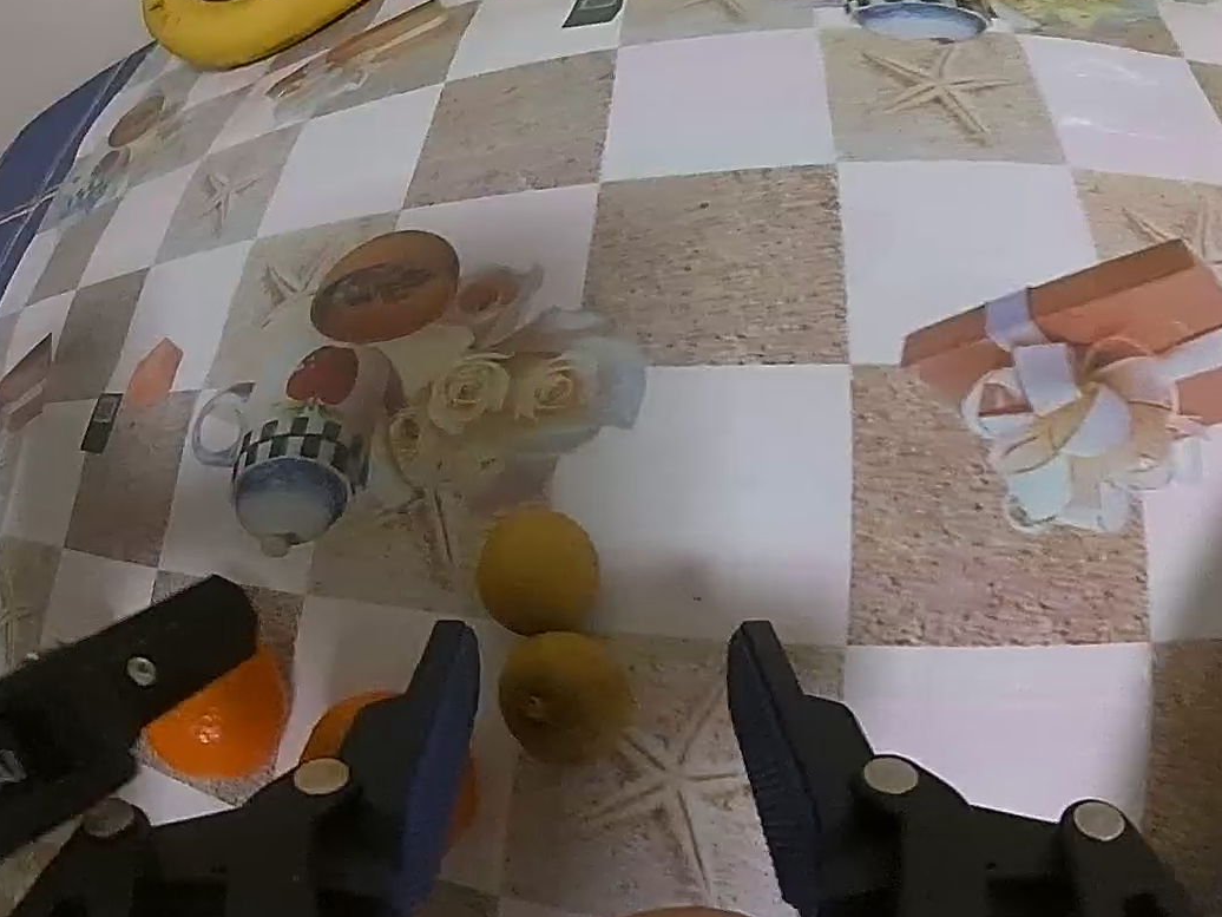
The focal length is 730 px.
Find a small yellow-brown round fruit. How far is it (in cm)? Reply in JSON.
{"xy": [563, 685], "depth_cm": 12.6}
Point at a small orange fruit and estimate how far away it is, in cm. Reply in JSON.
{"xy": [229, 733], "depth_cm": 14.2}
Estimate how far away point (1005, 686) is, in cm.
12.1
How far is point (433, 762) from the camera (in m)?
0.086
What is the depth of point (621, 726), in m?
0.129
